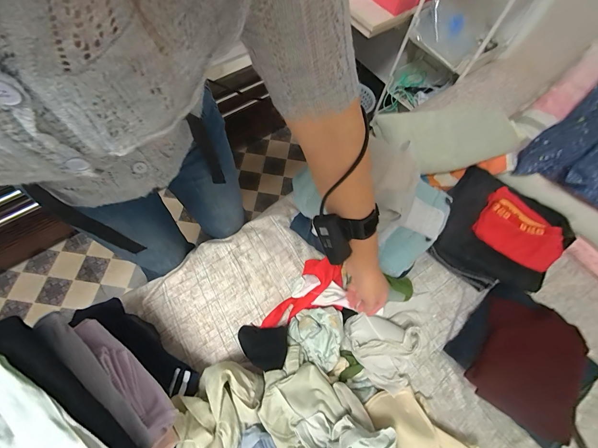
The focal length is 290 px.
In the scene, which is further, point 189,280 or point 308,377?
point 189,280

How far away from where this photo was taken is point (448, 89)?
1.01 meters

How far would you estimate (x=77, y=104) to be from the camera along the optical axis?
0.18 meters

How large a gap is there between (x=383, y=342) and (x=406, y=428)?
142 mm

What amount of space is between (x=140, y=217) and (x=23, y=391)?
30.7 cm

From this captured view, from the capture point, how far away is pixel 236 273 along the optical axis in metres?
0.69

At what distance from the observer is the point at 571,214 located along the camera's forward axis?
657 mm

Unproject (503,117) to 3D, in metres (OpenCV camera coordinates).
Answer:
(0.511, -0.267, 0.734)

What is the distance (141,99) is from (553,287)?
2.880ft

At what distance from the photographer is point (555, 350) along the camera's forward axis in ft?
1.88

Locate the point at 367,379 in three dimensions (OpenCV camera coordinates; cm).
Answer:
(13.3, 30.5, 57.3)

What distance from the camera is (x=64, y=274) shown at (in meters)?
1.11

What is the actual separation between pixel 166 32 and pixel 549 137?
0.80 metres

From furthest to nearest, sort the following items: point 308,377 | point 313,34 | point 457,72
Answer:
point 457,72 → point 308,377 → point 313,34

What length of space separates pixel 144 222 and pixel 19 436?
13.51 inches

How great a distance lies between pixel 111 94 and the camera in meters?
0.18

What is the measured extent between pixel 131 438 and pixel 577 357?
2.493 ft

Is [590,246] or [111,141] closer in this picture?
[111,141]

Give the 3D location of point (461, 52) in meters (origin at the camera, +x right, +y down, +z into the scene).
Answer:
(0.567, -0.600, 1.024)

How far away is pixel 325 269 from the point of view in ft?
2.08

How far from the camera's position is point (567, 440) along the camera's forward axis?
1.646 feet

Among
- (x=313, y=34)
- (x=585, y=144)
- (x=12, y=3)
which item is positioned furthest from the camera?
(x=585, y=144)

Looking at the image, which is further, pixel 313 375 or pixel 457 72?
pixel 457 72
